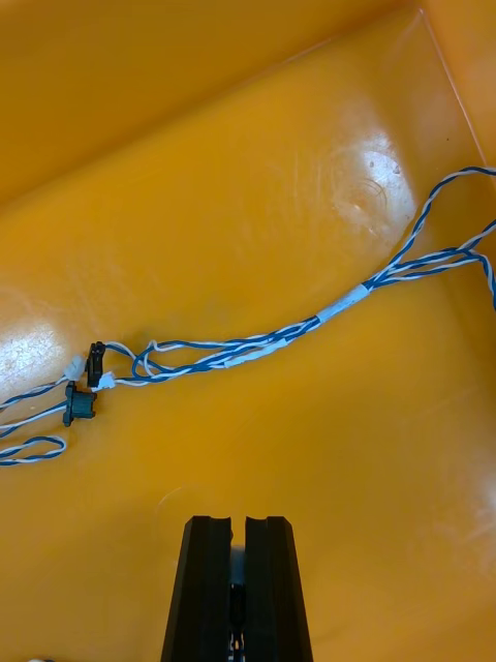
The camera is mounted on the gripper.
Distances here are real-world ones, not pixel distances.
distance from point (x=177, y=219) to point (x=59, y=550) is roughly 12.9 centimetres
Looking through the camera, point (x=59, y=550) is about 15.1 centimetres away.
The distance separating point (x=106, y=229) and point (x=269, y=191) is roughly 5.8 centimetres.
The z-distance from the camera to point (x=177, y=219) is 14.2 centimetres.
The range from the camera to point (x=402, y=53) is 14.0 centimetres.
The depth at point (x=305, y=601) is 15.5 centimetres.
